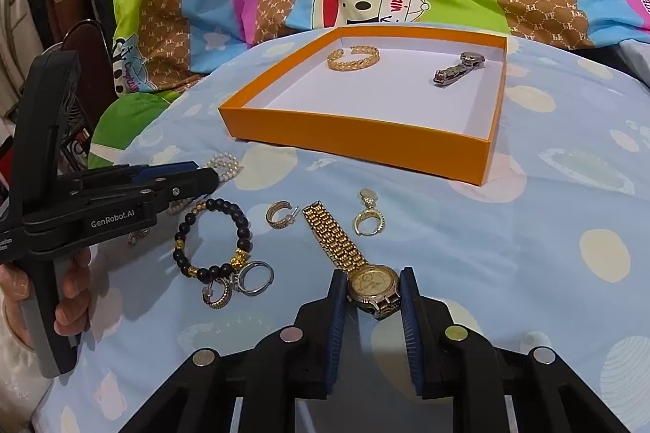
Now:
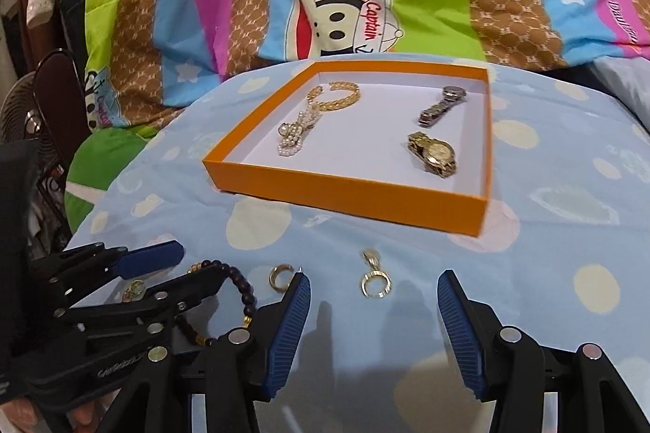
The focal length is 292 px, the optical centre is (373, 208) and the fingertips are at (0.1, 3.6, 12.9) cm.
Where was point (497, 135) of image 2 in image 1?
[511, 97]
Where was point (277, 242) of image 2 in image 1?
[280, 182]
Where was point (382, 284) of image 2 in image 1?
[375, 222]
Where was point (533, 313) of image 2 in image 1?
[533, 269]
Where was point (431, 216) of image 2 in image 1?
[434, 162]
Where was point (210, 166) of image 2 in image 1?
[225, 113]
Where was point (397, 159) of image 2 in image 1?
[408, 112]
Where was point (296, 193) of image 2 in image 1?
[305, 137]
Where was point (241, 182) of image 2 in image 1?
[254, 128]
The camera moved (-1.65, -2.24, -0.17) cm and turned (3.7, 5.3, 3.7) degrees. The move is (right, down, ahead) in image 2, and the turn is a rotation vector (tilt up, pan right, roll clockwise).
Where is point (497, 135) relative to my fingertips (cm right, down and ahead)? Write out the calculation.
Same point in image 1: (511, 97)
Lens distortion: too large to triangulate
Estimated depth ~ 23.6 cm
Right of the camera ~ 10.9 cm
Down from the camera ~ -6.4 cm
Offset = (right, down, depth) - fingertips = (10.9, -6.4, 23.6) - (0.1, 3.6, 12.9) = (10.8, -10.0, 10.7) cm
Between the fingers? no
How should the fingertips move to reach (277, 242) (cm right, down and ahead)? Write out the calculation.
Same point in image 1: (280, 182)
Lens distortion: small
Corrected for the turn = (280, 182) rotated by (-3.7, -5.3, -3.7) degrees = (249, 207)
Parallax in y = 207 - 242 = -35 px
Pixels from centre = 207 - 208 = -1 px
Depth = (focal length * move down - pixels from centre * move ahead) / parallax = (292 * (-2.24) - (-1) * (-0.17)) / (-35) = (-654.08 - 0.17) / (-35) = -654.25 / (-35) = 18.7 cm
Right of the camera ~ -6.4 cm
Down from the camera ~ 2.3 cm
Offset = (right, down, depth) - fingertips = (-6.4, 2.3, 18.7) - (0.1, 3.6, 12.9) = (-6.5, -1.3, 5.8) cm
Between the fingers? no
